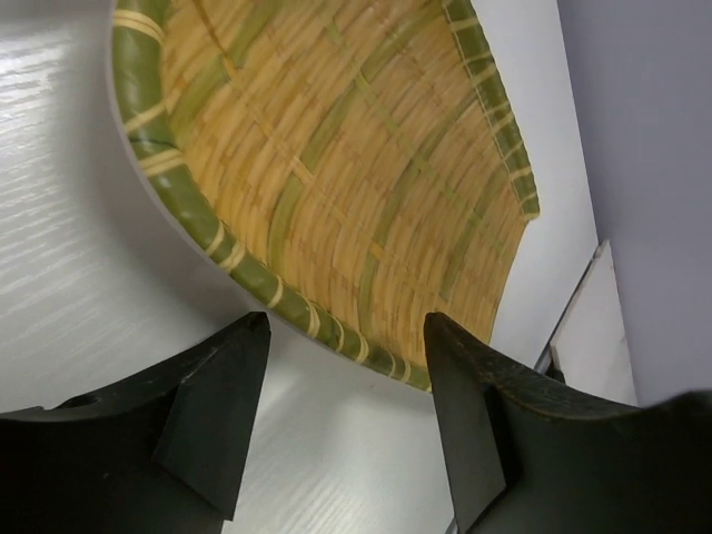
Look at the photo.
The distance between the lens and point <421, 284> is 19.4 centimeters.
The scene depth at point <353, 293> is 16.2 centimeters.
The camera sees point <189, 128> at a depth of 11.0 centimeters.
